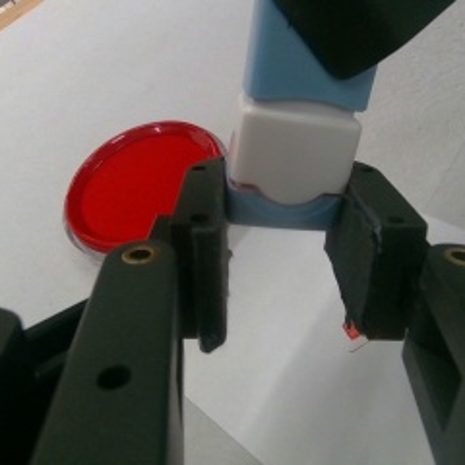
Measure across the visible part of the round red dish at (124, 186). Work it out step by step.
Physical size ≈ 7.6 cm
Edge pixels: (76, 239), (191, 124)
Apparent size = √((191 - 76)² + (239 - 124)²) = 163 px
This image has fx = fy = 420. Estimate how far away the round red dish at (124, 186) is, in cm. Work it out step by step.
Depth = focal length × physical size / apparent size = 420 × 7.6 / 163 = 19.6 cm
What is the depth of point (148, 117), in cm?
24.2
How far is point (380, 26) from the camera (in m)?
0.089
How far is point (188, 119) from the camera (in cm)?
23.3
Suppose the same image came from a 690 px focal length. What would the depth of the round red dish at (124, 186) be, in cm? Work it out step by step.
Depth = focal length × physical size / apparent size = 690 × 7.6 / 163 = 32.2 cm
